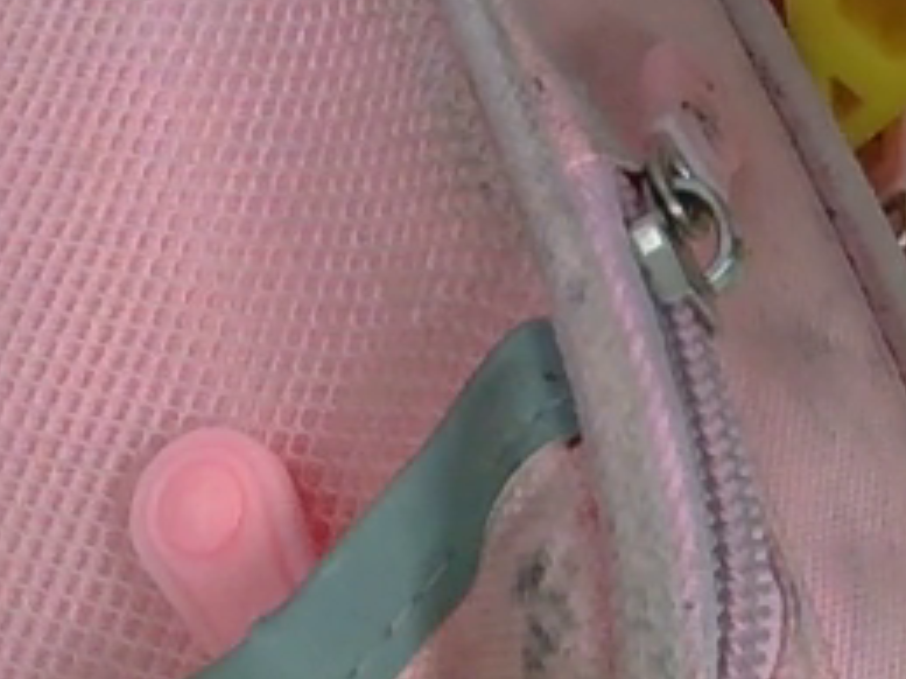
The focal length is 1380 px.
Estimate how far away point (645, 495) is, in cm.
9.0
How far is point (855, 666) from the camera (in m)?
0.121
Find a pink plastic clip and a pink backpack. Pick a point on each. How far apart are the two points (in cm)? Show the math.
Pink plastic clip: pixel (218, 533), depth ~ 11.1 cm
Pink backpack: pixel (173, 117), depth ~ 11.8 cm
Difference across the image ~ 3.6 cm
Depth difference = 11.8 - 11.1 = 0.7 cm
Total distance = sqrt(difference across the image**2 + depth difference**2) = sqrt(3.6**2 + 0.7**2) = 3.7 cm
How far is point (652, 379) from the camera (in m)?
0.092
